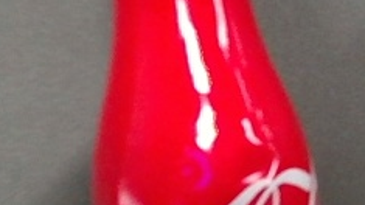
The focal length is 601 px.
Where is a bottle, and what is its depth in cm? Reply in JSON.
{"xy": [203, 200], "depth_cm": 11.3}
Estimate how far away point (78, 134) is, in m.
0.153
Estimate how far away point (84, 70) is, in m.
0.150
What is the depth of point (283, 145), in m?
0.119
